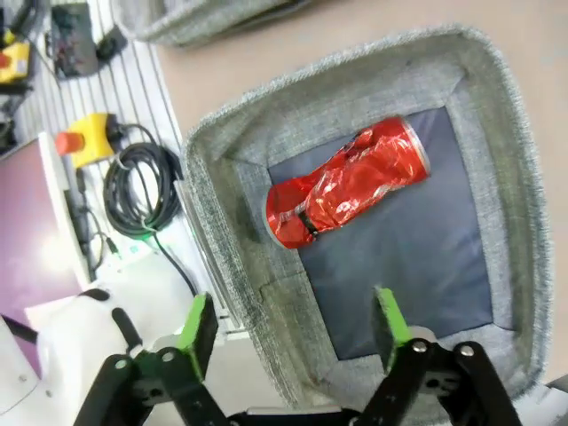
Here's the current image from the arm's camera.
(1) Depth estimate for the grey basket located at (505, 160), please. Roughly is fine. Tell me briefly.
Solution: Estimated at 20 centimetres.
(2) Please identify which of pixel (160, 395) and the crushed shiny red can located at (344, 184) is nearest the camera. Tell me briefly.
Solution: Pixel (160, 395) is closest.
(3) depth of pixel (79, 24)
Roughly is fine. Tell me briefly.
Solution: Pixel (79, 24) sits about 38 centimetres away.
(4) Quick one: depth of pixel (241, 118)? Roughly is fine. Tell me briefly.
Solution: 22 centimetres.
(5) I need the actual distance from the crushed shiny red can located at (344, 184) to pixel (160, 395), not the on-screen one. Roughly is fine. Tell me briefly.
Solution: I'd say 19 centimetres.
